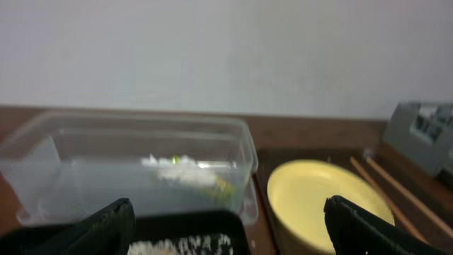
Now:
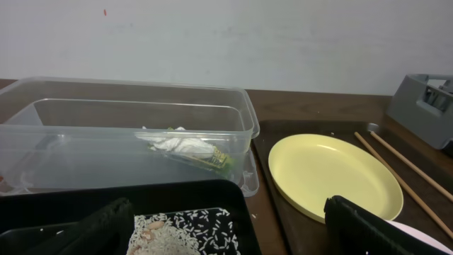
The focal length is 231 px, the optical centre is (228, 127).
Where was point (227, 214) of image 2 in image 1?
[228, 243]
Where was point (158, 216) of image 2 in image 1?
[163, 242]
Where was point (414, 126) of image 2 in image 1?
[408, 152]
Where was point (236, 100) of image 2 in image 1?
[236, 132]
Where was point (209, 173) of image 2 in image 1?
[212, 202]
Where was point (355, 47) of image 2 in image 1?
[350, 76]
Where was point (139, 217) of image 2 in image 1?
[146, 243]
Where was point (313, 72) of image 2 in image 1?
[311, 99]
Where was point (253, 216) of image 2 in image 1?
[252, 245]
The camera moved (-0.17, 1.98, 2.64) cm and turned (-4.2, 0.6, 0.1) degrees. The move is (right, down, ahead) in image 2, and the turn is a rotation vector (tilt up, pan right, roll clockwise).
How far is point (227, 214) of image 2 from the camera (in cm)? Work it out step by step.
Same point in image 1: (228, 243)
Lens distortion: small
With the camera's turn undone = (228, 243) rotated by (4.2, -0.6, -0.1) degrees = (226, 223)
Disparity in y = 223 - 214 = 9 px, too small to triangulate
Depth ≈ 27.5 cm
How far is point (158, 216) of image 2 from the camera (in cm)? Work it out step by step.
Same point in image 1: (163, 242)
Lens distortion: small
With the camera's turn undone = (163, 242) rotated by (4.2, -0.6, -0.1) degrees = (163, 222)
Disparity in y = 222 - 216 = 6 px, too small to triangulate
Depth ≈ 26.5 cm
